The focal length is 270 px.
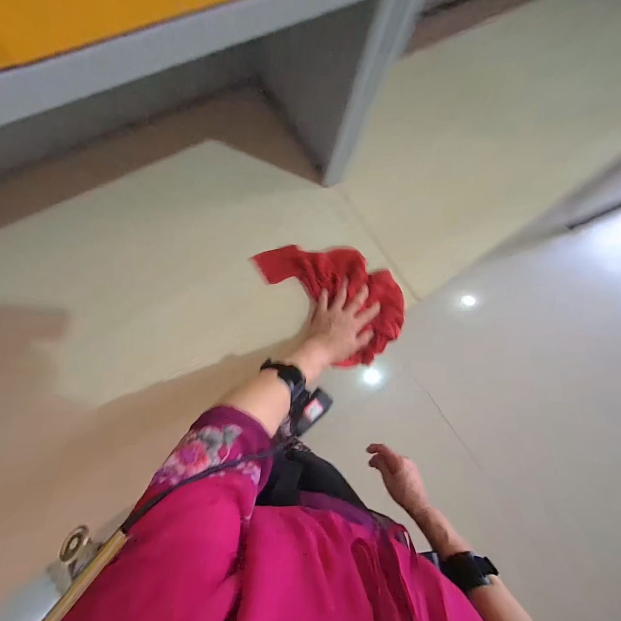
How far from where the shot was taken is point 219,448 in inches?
10.08

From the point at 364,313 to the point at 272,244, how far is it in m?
0.226

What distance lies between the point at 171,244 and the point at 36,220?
0.228 m

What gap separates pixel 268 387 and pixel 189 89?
0.632 metres

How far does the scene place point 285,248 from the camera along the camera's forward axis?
0.500 meters

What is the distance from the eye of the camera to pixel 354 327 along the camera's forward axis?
484 mm

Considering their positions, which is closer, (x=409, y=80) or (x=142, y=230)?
(x=142, y=230)

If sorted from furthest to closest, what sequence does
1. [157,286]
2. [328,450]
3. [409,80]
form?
[328,450]
[409,80]
[157,286]

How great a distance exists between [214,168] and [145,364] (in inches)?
14.30

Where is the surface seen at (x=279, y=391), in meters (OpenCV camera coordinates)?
(-0.040, 0.105, 0.351)

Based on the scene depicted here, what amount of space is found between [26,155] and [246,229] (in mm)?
438

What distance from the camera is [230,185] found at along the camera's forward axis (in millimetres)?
497

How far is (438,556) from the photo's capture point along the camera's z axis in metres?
0.393

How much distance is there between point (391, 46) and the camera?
0.321 meters

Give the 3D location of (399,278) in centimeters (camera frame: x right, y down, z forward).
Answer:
(18.8, -6.8, 57.1)

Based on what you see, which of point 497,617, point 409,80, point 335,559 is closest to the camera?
point 335,559

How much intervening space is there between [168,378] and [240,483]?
296 millimetres

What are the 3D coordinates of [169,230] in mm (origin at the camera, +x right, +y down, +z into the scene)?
(-250, -142, 480)

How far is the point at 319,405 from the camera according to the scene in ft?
1.226

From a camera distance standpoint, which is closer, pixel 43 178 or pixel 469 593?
pixel 469 593

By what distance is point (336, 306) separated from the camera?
19.39 inches

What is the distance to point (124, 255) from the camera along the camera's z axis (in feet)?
1.558

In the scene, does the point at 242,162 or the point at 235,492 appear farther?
the point at 242,162
